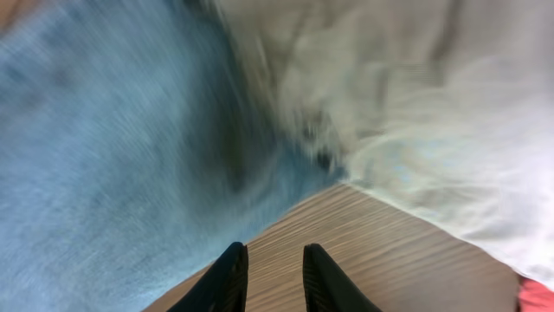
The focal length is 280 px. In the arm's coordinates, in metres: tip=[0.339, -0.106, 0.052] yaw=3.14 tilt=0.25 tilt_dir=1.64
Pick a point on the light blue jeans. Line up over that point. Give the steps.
Light blue jeans: pixel (152, 172)
Where the gripper would land: (273, 153)
Error right in the image ~ -0.062 m
Error up in the image ~ -0.011 m
Image right, in the arm's axes = (cos(yaw), sin(yaw)) = (cos(3.14), sin(3.14)) = (-1.000, 0.002)
Image up, in the arm's axes = (-sin(yaw), cos(yaw)) = (-0.002, -1.000)
Move = error right * image right + error up * image up = -0.062 * (-1.000, 0.002) + (-0.011) * (-0.002, -1.000) = (0.062, 0.011) m
New position = tip + move = (0.339, -0.106) + (0.062, 0.011) = (0.401, -0.095) m
Distance to move = sqrt(0.062**2 + 0.011**2) = 0.063 m
Lined up already (within 0.02 m)? 0.063 >= 0.02, so no
